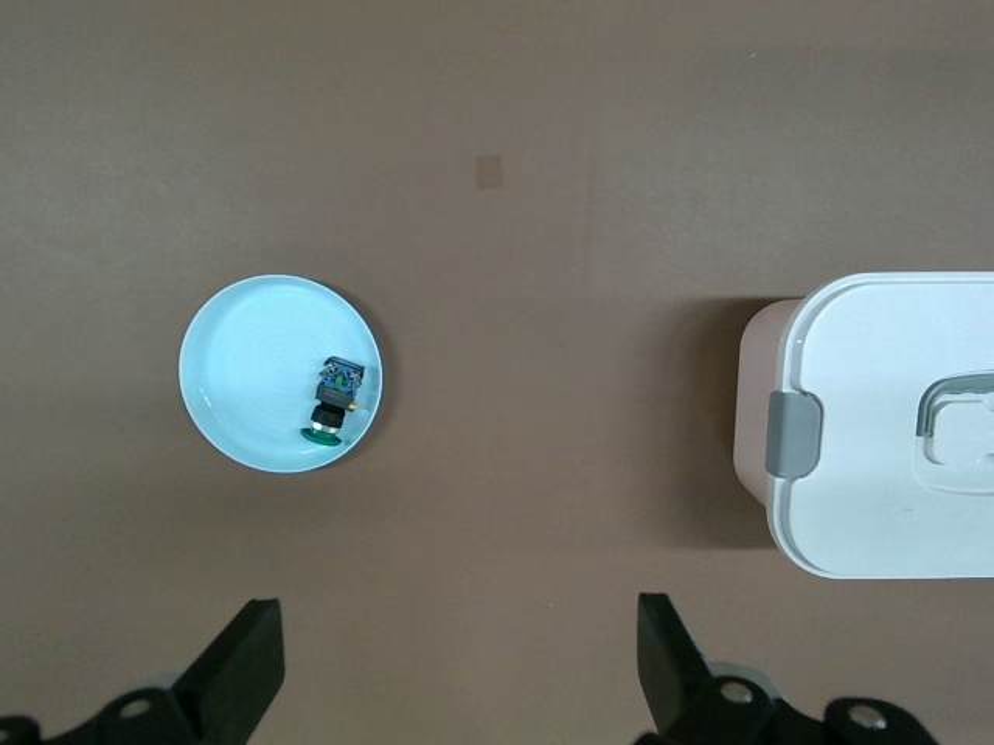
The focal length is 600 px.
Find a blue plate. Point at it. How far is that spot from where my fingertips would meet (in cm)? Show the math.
Where the fingertips would meet: pixel (464, 606), depth ≈ 16.4 cm
Blue plate: pixel (260, 340), depth ≈ 56.4 cm
Forward = object depth - fingertip depth = 56.4 - 16.4 = 40.0 cm
Right of the fingertips ≈ -21.7 cm
Down from the fingertips ≈ -9.9 cm
Total distance = √(forward² + right² + down²) = √(40.0² + (-21.7)² + (-9.9)²) = 46.6 cm
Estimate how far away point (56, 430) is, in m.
0.571
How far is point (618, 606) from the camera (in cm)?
62.5
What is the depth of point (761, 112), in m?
0.555
